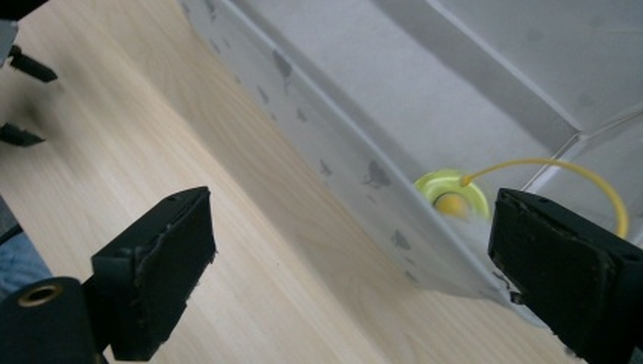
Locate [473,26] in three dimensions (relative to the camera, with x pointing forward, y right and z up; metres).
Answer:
(0.417, 0.195, 0.197)

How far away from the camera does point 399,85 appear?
41.3 centimetres

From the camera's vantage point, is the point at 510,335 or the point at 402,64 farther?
the point at 402,64

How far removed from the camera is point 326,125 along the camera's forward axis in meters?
0.219

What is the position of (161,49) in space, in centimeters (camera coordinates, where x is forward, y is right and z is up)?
(44.7, -21.8, 18.1)

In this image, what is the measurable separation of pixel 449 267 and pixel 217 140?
310mm

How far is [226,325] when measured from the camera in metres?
0.357

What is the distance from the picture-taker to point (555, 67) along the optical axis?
0.365m

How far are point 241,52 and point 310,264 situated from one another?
22.9cm

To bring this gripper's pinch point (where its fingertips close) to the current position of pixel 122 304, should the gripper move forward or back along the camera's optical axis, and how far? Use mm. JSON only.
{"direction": "back", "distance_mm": 51}

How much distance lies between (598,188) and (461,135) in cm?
15.8

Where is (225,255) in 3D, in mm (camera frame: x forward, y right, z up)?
(376, -109, -84)

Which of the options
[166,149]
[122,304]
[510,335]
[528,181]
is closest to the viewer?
[122,304]

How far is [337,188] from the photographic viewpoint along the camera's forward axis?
33.4 centimetres

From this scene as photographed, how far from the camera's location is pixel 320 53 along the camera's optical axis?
42.8 centimetres

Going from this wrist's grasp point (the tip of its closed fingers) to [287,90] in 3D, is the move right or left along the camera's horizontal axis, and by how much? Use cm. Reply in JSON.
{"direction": "left", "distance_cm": 3.3}

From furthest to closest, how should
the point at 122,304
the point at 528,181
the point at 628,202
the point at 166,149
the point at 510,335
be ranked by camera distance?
the point at 166,149
the point at 528,181
the point at 510,335
the point at 628,202
the point at 122,304

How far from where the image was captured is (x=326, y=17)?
44.1 cm

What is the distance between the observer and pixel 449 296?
355 millimetres

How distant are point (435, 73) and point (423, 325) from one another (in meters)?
0.299

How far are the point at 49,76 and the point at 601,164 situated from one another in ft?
2.061

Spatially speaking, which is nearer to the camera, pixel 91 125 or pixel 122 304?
pixel 122 304

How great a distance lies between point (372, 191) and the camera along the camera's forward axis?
23.4 cm

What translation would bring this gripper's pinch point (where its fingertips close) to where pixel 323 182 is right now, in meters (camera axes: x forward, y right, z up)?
(0.269, -0.006, 0.005)

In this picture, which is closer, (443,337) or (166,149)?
(443,337)

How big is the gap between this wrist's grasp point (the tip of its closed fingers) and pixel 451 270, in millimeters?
134

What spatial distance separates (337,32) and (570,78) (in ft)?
0.907
